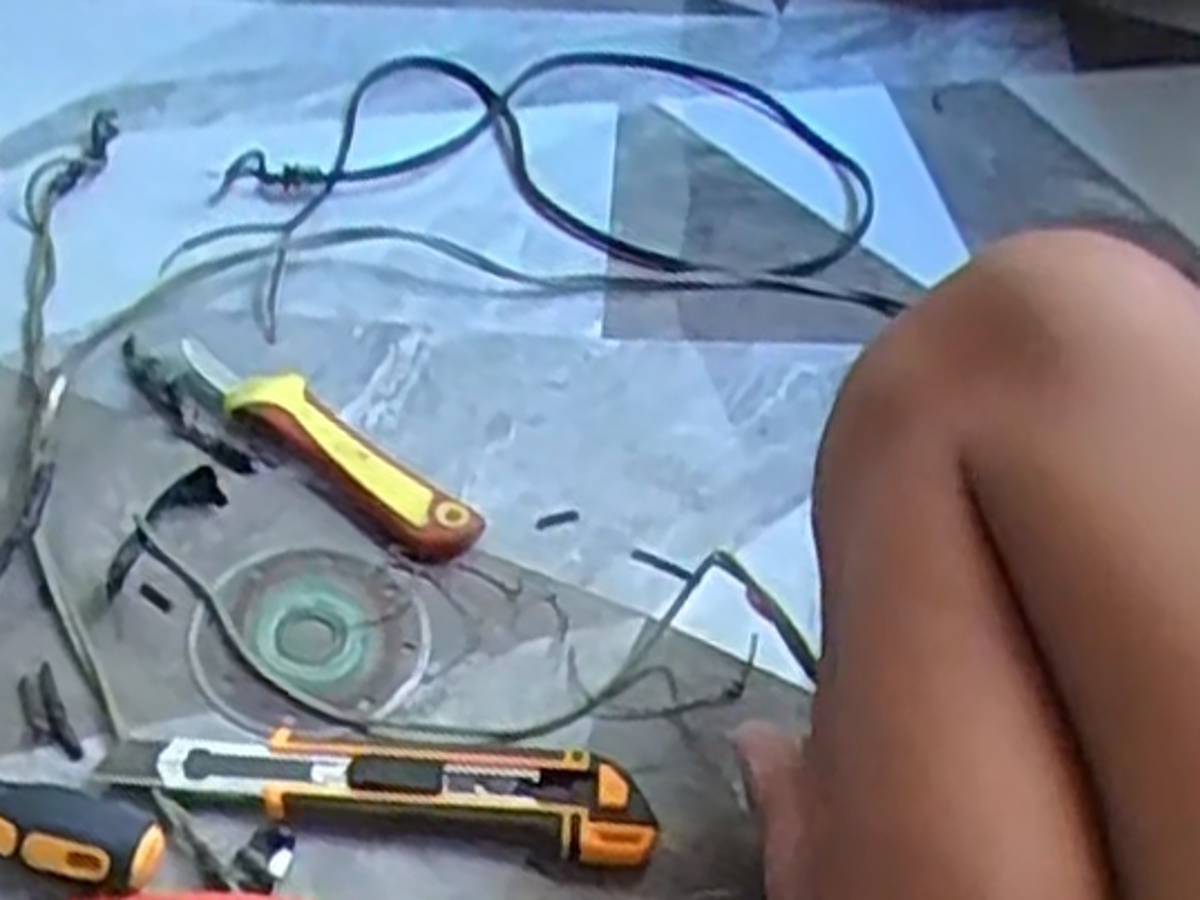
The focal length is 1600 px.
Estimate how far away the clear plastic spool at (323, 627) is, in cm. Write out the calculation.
Opposite edges: (186, 637), (432, 637)
Actual size across the line of sight ≈ 9.8 cm
Size in the image = 432 - 186 = 246 px
Distance from the camera = focal length * actual size / size in the image = 1600 * 9.8 / 246 = 63.7 cm
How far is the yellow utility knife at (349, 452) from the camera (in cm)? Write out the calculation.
Opposite edges: (182, 339), (468, 548)
Actual size across the line of sight ≈ 15.3 cm
Size in the image = sqrt((468 - 182)^2 + (548 - 339)^2) = 354 px
Distance from the camera = focal length * actual size / size in the image = 1600 * 15.3 / 354 = 69.2 cm
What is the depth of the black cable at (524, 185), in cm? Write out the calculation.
Opposite edges: (169, 254), (870, 175)
Actual size across the line of sight ≈ 35.4 cm
Size in the image = sqrt((870 - 169)^2 + (254 - 175)^2) = 705 px
Distance from the camera = focal length * actual size / size in the image = 1600 * 35.4 / 705 = 80.3 cm
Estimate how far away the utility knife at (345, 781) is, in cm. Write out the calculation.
Opposite edges: (111, 749), (657, 834)
Actual size across the line of sight ≈ 20.1 cm
Size in the image = sqrt((657 - 111)^2 + (834 - 749)^2) = 553 px
Distance from the camera = focal length * actual size / size in the image = 1600 * 20.1 / 553 = 58.2 cm
